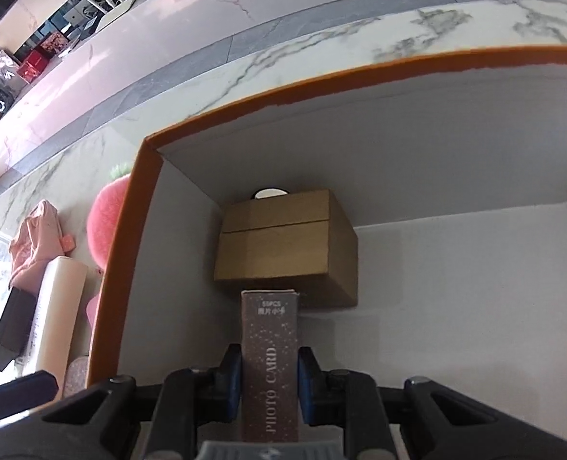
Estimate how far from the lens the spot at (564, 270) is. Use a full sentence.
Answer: The camera sees the spot at (564, 270) at a depth of 0.154 m.
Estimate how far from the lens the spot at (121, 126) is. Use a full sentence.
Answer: The camera sees the spot at (121, 126) at a depth of 0.419 m.
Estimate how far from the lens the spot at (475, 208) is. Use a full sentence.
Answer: The camera sees the spot at (475, 208) at a depth of 0.187 m.
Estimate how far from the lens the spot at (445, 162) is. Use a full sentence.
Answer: The camera sees the spot at (445, 162) at a depth of 0.156 m.
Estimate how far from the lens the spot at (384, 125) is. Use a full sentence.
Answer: The camera sees the spot at (384, 125) at a depth of 0.140 m.
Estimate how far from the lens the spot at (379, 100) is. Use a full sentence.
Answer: The camera sees the spot at (379, 100) at a depth of 0.128 m.
